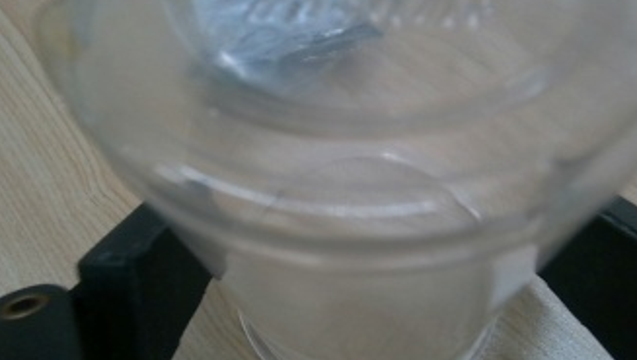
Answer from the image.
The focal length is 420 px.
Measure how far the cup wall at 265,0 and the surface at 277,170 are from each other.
approximately 6.8 centimeters
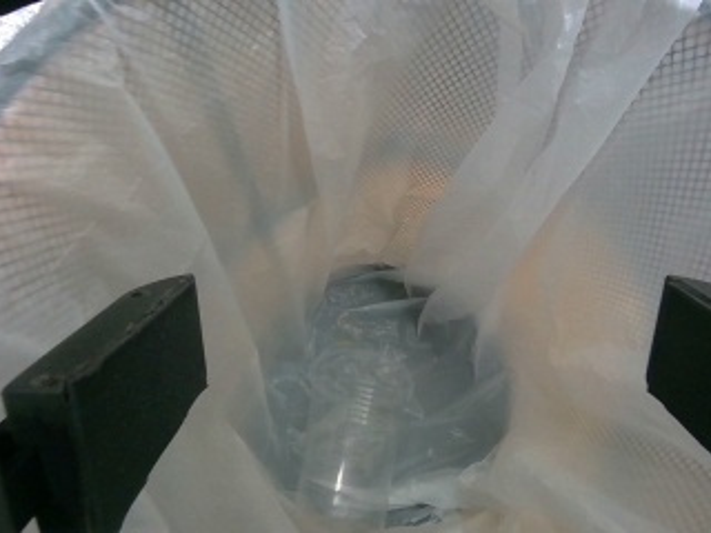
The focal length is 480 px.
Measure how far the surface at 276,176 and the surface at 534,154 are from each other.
approximately 11.2 centimeters
